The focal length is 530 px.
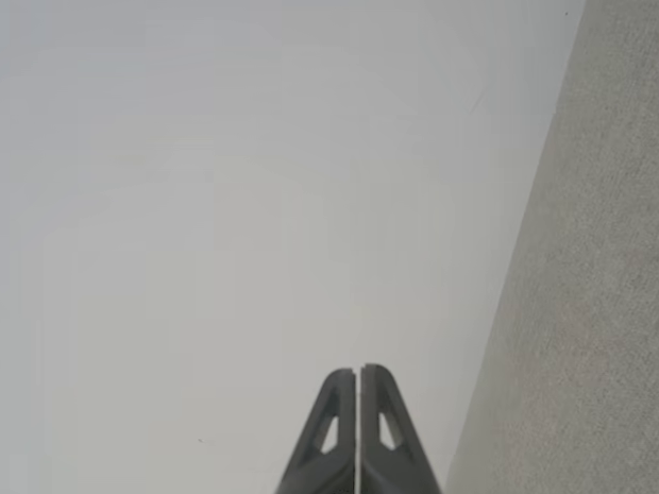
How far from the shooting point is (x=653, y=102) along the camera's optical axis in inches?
9.66

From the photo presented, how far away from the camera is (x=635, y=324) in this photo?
234 millimetres

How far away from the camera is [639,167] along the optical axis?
249 millimetres

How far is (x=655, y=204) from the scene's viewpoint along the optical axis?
0.23 meters

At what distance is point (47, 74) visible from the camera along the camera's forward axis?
46.4cm

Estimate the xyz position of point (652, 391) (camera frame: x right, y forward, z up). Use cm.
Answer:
(13.8, 21.5, -6.2)

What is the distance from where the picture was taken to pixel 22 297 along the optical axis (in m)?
0.52

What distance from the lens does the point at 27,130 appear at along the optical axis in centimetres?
47.7

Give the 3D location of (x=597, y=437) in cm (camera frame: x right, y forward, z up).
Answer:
(13.5, 25.1, -9.5)

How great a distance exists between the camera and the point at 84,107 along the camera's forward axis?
18.59 inches

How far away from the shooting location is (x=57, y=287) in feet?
1.70
